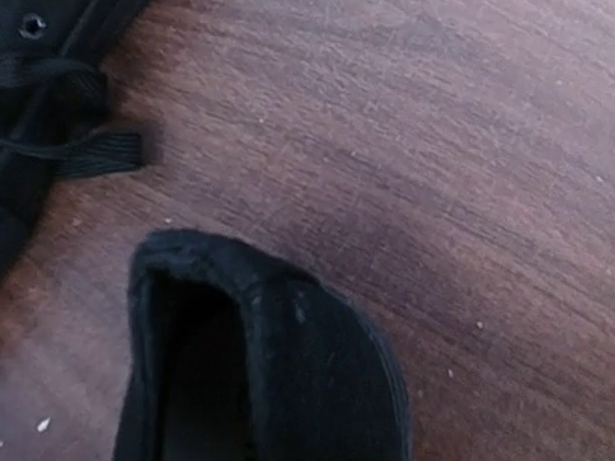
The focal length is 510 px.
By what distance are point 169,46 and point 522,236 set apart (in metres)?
0.138

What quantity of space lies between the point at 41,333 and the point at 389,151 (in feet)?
0.412

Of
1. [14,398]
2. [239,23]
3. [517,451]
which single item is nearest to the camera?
[517,451]

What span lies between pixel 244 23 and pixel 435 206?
96mm

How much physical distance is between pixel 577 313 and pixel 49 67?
0.560ft

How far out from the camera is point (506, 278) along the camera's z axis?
139 mm

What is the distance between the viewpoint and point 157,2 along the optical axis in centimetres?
18.7

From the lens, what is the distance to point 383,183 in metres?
0.151

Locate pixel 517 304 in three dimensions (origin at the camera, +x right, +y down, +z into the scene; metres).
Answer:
(0.060, 0.020, 0.136)

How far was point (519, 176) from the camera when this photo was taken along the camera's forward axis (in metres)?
0.147

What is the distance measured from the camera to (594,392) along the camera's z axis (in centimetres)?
12.5

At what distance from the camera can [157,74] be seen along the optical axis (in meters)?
0.174

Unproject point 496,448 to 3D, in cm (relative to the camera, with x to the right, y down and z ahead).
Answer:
(5.2, 5.8, 12.5)

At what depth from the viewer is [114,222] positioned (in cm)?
15.8

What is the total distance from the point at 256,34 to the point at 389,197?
0.255 ft

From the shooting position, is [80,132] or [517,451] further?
[80,132]

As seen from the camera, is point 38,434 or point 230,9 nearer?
point 38,434

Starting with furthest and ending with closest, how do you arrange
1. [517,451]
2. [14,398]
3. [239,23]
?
1. [239,23]
2. [14,398]
3. [517,451]

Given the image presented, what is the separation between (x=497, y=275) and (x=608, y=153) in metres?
0.058

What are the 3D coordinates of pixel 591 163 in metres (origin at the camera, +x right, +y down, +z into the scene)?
(0.090, -0.021, 0.146)

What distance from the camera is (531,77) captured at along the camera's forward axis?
15.7 cm

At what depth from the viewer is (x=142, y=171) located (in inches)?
6.41
